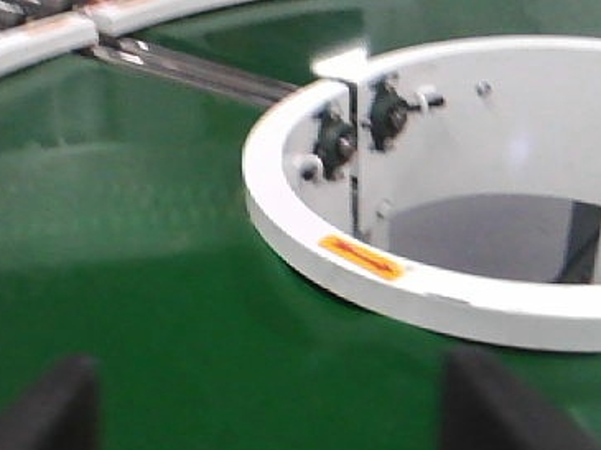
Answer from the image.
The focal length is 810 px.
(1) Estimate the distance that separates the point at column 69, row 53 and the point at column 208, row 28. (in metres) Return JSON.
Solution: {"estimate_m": 0.23}
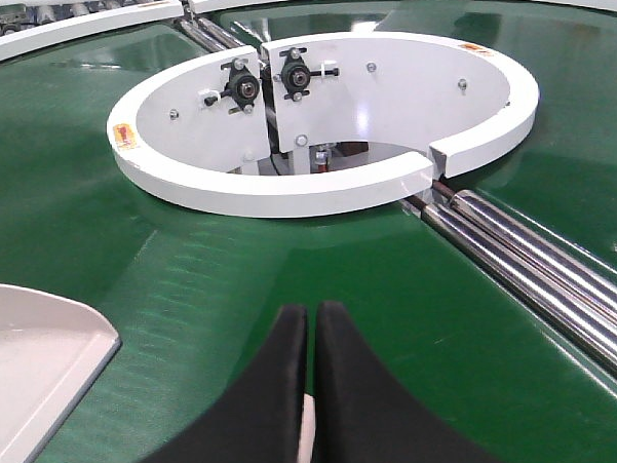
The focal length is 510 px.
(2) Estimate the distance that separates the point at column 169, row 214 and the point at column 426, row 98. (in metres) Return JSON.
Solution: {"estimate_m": 0.60}
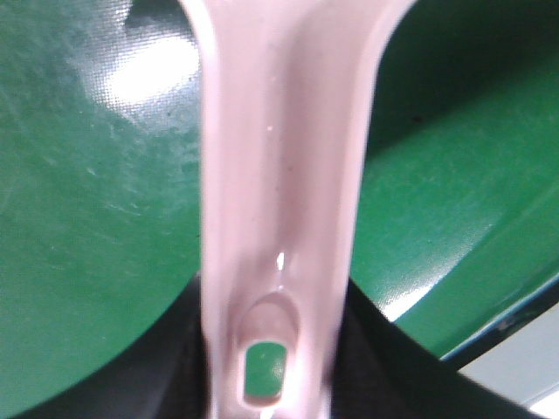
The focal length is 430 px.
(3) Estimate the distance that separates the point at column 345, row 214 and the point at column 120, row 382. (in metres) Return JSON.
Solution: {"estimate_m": 0.06}
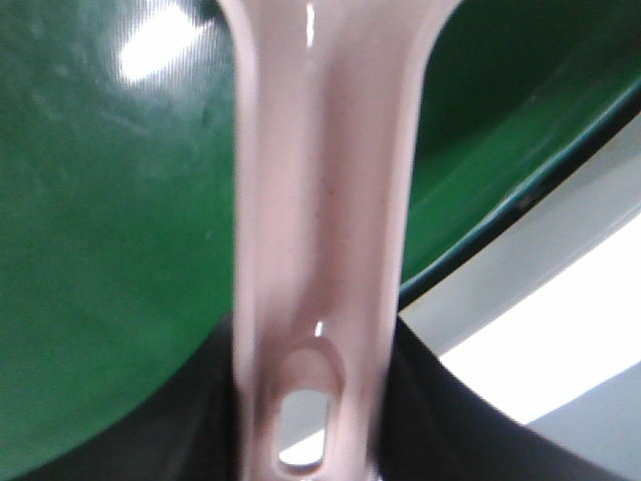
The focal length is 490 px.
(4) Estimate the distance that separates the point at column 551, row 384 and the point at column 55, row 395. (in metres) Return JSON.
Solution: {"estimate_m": 0.25}
